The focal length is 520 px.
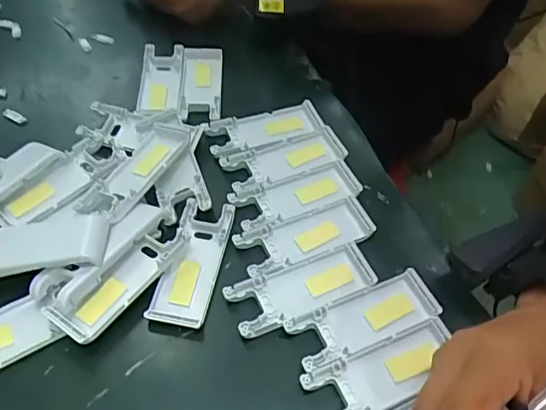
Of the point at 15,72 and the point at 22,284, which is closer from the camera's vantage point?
the point at 22,284

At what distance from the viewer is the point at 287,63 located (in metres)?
0.54

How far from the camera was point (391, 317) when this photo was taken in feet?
1.19

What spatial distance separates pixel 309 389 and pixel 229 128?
24.0 cm

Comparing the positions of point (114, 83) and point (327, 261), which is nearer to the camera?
point (327, 261)

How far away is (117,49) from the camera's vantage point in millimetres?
536

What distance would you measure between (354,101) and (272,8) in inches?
16.24

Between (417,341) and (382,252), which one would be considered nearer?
(417,341)

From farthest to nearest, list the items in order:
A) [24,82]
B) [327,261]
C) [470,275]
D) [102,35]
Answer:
[102,35] → [24,82] → [327,261] → [470,275]

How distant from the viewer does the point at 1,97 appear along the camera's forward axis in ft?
1.59

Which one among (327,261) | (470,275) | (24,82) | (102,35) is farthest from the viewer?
(102,35)

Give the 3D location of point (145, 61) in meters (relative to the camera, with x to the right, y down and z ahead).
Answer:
(-0.129, -0.145, 0.523)

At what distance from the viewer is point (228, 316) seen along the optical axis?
1.183 ft

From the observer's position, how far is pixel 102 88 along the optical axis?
0.50 meters

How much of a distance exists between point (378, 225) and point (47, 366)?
255 mm

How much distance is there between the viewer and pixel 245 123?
47.3cm

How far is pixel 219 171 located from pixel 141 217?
0.08 m

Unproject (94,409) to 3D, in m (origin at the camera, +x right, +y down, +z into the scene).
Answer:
(-0.111, 0.127, 0.320)

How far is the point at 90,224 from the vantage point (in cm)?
35.9

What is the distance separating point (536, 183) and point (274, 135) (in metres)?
1.03

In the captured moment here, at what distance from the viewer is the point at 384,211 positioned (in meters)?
0.42

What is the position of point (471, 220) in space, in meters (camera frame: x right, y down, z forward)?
(0.531, 0.042, 1.380)

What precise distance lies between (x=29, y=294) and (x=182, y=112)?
0.21 m
